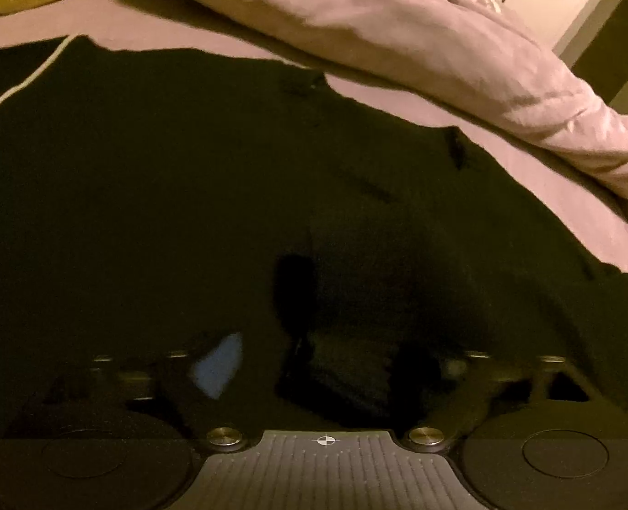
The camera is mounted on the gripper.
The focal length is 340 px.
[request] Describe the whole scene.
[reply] A large piece of black fabric, which looks like a garment, is spread over pale pink bedding, with a bunched-up pink cover behind it. The lighting is dim and warm. Parts of a gripper, with a ribbed grey piece in the middle and a dark round pad on each side, show along the bottom edge.
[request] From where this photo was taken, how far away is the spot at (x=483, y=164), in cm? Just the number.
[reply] 28.4
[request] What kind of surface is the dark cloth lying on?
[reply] It is lying on pale pink bedding, which looks like a bed.
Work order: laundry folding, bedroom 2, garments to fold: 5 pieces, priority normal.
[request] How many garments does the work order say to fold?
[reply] 5 pieces
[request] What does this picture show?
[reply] It shows a dark piece of clothing or cloth laid out on pink bedding, seen from a camera mounted on a gripper.
